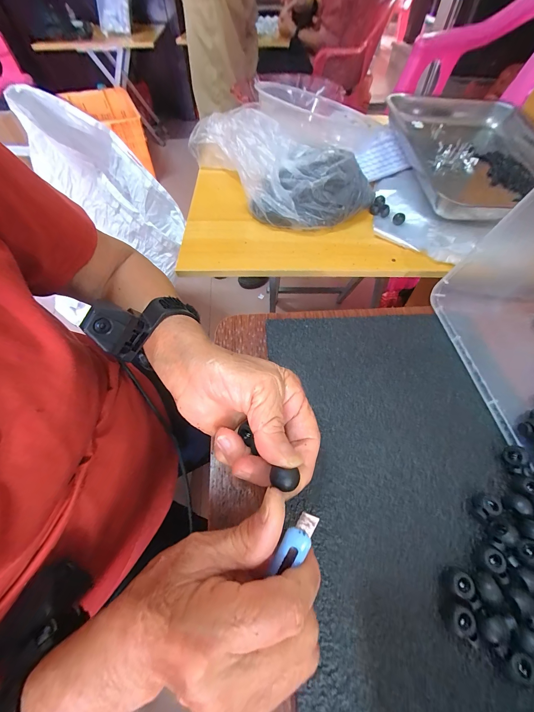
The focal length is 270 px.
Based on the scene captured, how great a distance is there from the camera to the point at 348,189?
408mm

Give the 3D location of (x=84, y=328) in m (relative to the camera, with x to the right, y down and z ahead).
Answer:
(-0.125, -0.019, 0.186)

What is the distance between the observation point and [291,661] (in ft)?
0.414

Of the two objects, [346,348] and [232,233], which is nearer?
[346,348]

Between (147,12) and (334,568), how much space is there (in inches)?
103.68

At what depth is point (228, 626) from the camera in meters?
0.116

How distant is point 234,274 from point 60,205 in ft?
0.664

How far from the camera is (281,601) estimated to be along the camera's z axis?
0.408 ft

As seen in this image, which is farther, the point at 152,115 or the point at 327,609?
the point at 152,115

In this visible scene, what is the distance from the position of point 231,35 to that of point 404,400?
1038mm

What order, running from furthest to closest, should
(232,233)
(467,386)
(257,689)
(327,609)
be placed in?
1. (232,233)
2. (467,386)
3. (327,609)
4. (257,689)

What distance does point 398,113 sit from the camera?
0.536m

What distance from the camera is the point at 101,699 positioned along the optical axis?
14.1cm

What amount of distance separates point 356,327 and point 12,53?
8.353 feet

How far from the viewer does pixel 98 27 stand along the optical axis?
139.4 cm

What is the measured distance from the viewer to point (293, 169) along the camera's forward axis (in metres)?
0.420

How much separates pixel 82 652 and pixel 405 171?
2.285ft

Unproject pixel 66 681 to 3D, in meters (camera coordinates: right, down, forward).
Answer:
(-0.105, 0.171, 0.143)

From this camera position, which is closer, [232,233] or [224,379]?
[224,379]

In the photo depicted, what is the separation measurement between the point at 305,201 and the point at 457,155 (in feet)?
1.011

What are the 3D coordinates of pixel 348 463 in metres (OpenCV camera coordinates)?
(0.071, 0.093, 0.237)

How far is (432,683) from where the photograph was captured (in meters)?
0.169

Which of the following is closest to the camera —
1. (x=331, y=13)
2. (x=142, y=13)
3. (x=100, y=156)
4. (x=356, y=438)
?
(x=356, y=438)
